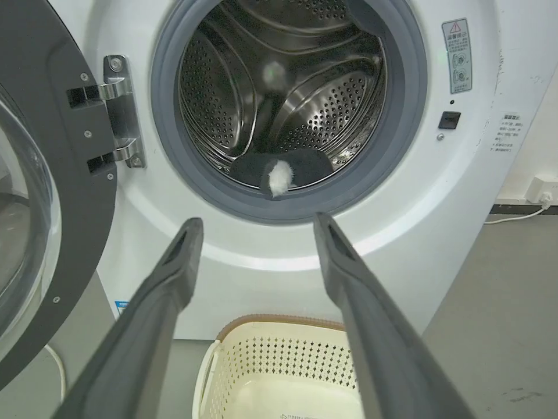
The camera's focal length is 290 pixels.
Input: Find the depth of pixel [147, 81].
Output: approx. 329mm
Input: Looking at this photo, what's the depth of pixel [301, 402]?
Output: approx. 520mm
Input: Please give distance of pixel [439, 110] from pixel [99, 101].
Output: approx. 406mm
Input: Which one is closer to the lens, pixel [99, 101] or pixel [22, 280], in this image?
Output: pixel [22, 280]
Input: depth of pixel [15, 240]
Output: approx. 260mm
